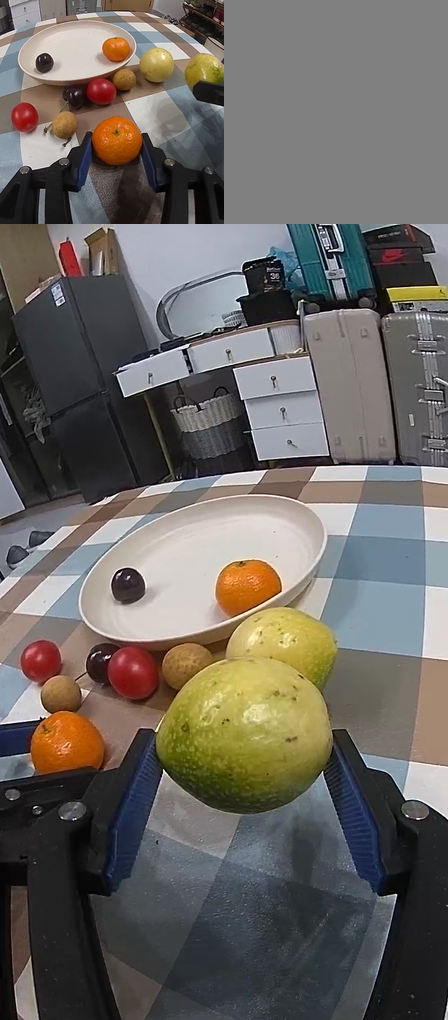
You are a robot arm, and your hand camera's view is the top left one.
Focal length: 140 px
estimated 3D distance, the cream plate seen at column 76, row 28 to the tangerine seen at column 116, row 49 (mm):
145
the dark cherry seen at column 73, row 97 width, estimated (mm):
27
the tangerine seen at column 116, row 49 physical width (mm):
43
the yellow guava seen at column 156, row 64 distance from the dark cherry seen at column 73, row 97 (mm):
108
